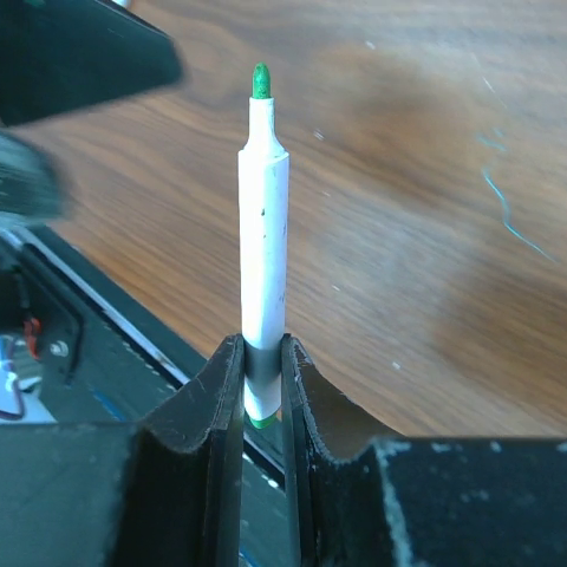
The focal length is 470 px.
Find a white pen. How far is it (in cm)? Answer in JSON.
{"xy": [262, 160], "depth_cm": 10.9}
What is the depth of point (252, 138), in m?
0.110
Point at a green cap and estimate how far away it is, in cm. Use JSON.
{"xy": [262, 82], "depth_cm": 10.3}
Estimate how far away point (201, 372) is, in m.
0.110
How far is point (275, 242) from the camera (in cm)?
12.0
